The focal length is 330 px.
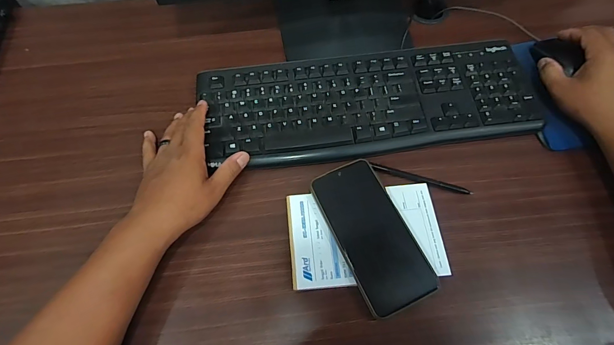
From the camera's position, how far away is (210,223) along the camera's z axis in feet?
1.249

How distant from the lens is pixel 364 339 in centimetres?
33.1

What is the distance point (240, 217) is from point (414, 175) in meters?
0.215

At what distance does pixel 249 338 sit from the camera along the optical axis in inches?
12.99

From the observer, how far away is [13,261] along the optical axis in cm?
36.5

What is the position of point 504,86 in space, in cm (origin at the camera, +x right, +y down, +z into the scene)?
(26.1, -11.3, 43.2)

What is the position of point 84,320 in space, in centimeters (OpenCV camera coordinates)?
(-19.1, 12.7, 28.1)

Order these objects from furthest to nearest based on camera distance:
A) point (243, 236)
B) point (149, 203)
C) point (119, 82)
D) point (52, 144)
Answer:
point (119, 82) > point (52, 144) > point (243, 236) > point (149, 203)

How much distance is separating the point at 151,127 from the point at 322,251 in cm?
27.6

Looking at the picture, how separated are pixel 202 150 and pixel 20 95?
0.314 metres

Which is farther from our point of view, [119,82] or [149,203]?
[119,82]

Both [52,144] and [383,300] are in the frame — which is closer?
[383,300]

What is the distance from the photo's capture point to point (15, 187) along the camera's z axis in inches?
15.67

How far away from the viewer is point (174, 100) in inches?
18.02

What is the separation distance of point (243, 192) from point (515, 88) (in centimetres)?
37.8

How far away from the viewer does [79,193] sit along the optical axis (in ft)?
1.307

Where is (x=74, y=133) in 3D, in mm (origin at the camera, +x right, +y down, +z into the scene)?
(-310, -52, 438)

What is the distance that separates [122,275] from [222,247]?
10.2cm

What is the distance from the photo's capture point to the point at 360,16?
491 mm

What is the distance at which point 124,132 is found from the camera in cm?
43.9

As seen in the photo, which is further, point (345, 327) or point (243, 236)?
point (243, 236)

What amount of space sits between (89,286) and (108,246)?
3.7cm

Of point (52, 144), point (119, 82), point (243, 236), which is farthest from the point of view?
point (119, 82)
